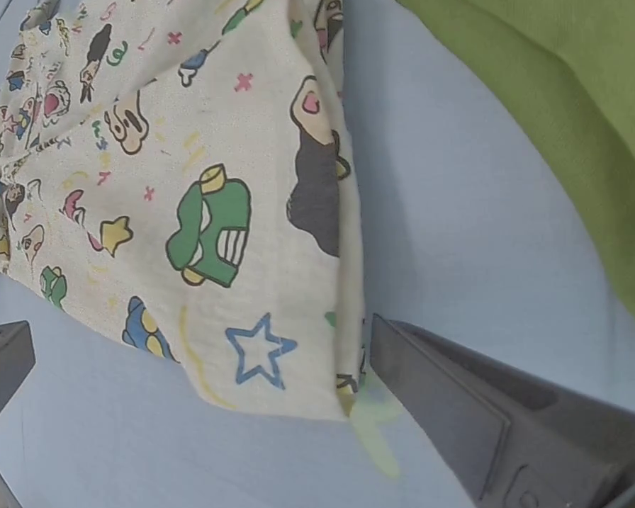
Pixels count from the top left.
Out of the surface at (115, 144) and the surface at (225, 165), the one further from the camera is the surface at (115, 144).
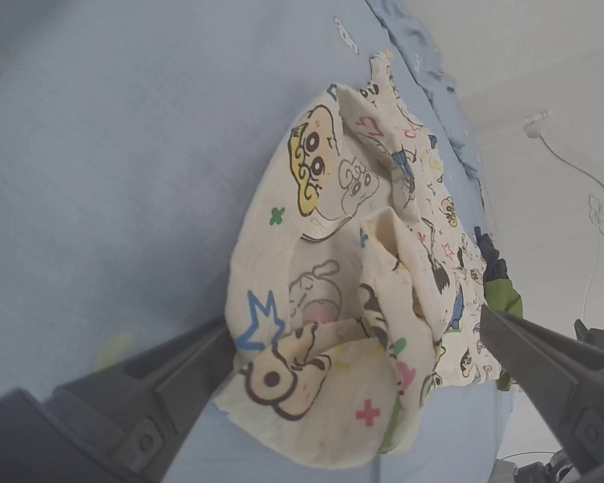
Out of the surface at (515, 112) and the surface at (462, 371), the one further from the camera is the surface at (515, 112).
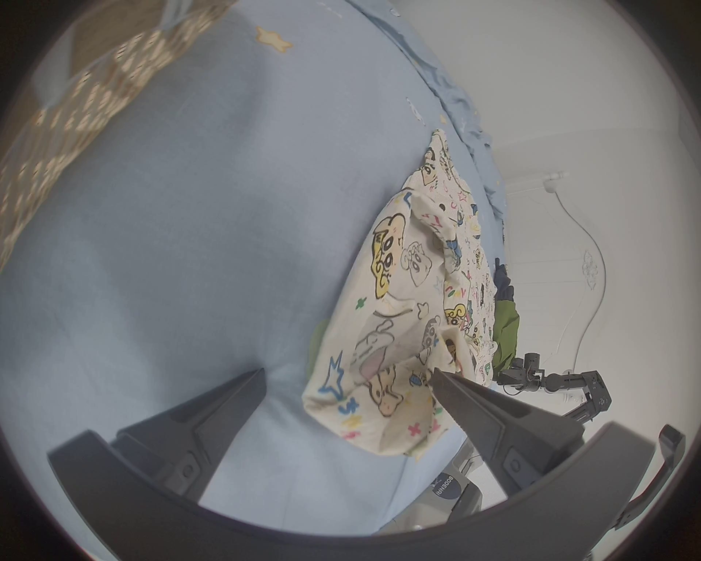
Out of the surface at (306, 266) and the surface at (518, 201), the one further from the camera is the surface at (518, 201).
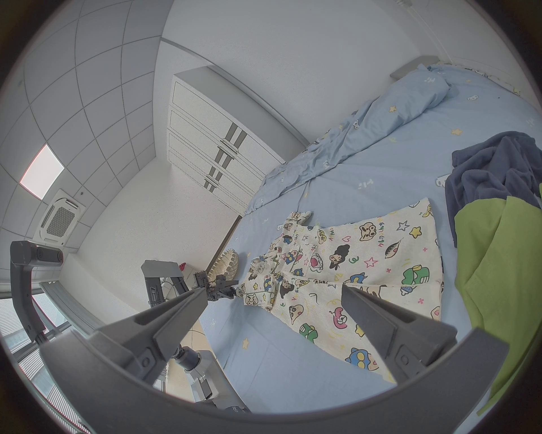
Out of the surface at (220, 139) and the surface at (253, 326), the one further from the camera is the surface at (220, 139).
